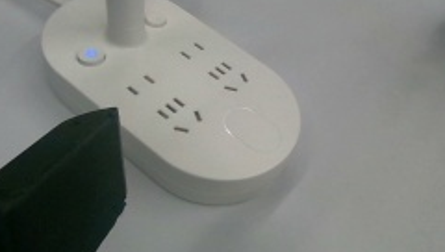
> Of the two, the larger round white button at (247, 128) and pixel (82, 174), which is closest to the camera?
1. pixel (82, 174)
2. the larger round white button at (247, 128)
1.
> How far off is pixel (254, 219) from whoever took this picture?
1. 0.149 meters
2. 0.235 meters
2.
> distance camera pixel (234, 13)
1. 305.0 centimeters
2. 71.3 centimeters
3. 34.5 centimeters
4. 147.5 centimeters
3.
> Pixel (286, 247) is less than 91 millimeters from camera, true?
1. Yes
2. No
2.
